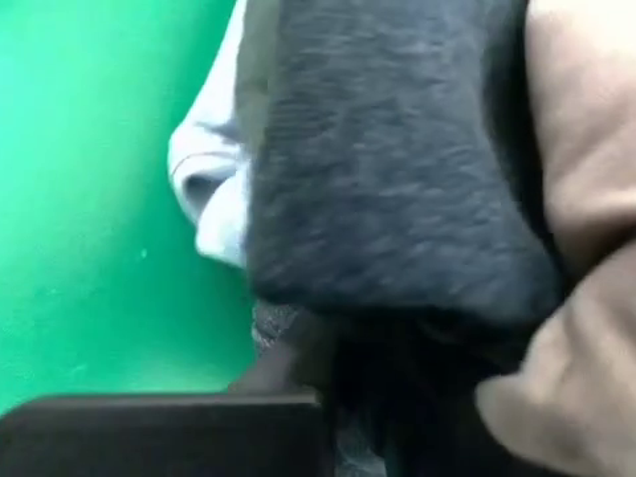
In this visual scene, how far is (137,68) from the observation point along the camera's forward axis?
19.1cm

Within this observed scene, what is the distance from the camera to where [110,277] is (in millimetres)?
175

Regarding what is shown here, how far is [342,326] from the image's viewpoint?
77 mm

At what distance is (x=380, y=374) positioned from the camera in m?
0.080

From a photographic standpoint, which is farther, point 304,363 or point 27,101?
point 27,101

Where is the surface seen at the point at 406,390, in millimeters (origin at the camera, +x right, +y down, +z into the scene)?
(15, 25, 72)

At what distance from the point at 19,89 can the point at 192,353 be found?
0.129 metres

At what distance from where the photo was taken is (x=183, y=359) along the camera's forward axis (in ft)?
0.594

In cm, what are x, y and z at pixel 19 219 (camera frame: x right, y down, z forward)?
(-11.6, -0.7, 16.3)

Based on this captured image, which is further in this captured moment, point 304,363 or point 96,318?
point 96,318

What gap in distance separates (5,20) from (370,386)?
201mm

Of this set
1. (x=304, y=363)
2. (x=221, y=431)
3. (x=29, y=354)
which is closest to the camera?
(x=221, y=431)

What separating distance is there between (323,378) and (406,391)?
0.059 ft

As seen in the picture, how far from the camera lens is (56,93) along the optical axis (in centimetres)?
17.5

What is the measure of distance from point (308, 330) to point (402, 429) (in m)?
0.023

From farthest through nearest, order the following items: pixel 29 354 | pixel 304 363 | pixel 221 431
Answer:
1. pixel 29 354
2. pixel 304 363
3. pixel 221 431

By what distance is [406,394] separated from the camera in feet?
0.236

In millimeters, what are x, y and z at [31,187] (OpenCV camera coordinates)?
(-114, -20, 167)

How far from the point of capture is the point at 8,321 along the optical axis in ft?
0.517

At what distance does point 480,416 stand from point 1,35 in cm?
21.5

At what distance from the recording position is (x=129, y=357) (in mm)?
173
